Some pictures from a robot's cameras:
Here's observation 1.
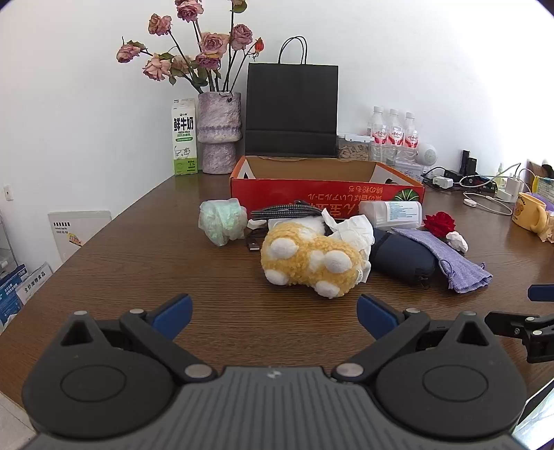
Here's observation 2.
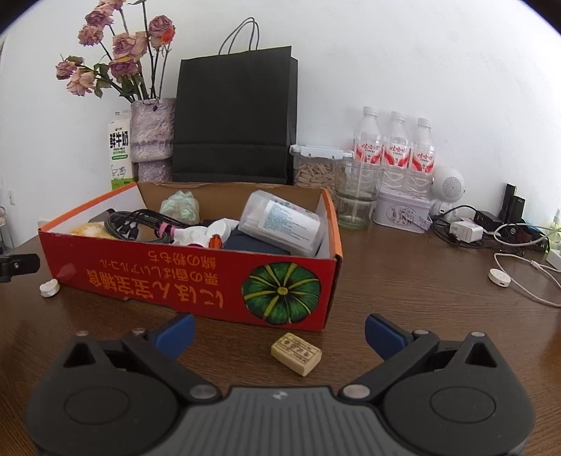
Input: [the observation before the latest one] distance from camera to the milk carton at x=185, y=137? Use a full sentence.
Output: The range from the camera to the milk carton at x=185, y=137 is 0.697 m.
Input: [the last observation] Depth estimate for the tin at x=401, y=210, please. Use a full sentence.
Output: The range from the camera to the tin at x=401, y=210 is 0.444 m.
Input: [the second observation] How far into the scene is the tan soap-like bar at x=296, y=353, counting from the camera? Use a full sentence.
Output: From the lens, the tan soap-like bar at x=296, y=353 is about 0.175 m away.
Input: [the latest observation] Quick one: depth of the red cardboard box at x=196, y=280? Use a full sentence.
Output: The camera sees the red cardboard box at x=196, y=280 at a depth of 0.198 m.
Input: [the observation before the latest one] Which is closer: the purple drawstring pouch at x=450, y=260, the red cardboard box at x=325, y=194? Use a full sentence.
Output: When the purple drawstring pouch at x=450, y=260 and the red cardboard box at x=325, y=194 are compared by distance to the camera, the closer is the purple drawstring pouch.
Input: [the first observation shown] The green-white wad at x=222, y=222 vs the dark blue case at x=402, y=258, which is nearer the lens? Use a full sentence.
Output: The nearer to the camera, of the green-white wad at x=222, y=222 and the dark blue case at x=402, y=258, is the dark blue case.
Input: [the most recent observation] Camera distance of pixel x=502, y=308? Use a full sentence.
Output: Relative to the camera, pixel x=502, y=308 sits at a depth of 0.235 m.
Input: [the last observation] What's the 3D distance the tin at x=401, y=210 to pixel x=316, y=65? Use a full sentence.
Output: Measured point to point, the tin at x=401, y=210 and pixel x=316, y=65 are 0.373 m apart.
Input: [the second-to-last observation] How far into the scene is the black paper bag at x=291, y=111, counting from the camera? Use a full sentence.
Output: Measured from the camera, the black paper bag at x=291, y=111 is 0.661 m away.
